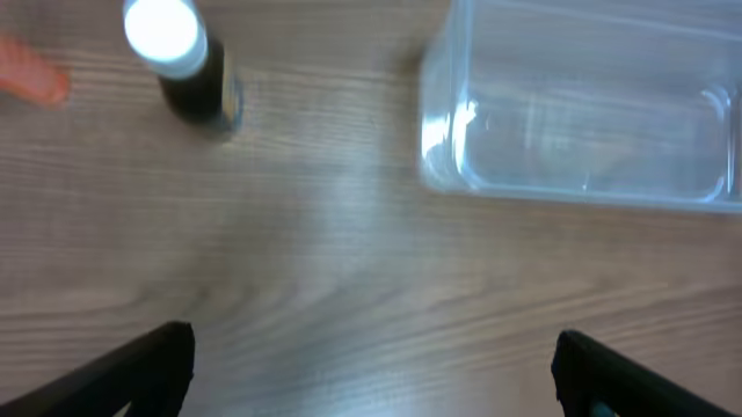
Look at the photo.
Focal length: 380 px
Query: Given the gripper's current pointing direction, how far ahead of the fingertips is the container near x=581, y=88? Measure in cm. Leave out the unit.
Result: 26.0
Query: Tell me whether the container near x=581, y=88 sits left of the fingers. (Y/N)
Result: N
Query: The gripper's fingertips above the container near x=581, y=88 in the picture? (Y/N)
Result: N
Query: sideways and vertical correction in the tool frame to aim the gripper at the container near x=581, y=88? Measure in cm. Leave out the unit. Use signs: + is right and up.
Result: [17.7, 2.5]
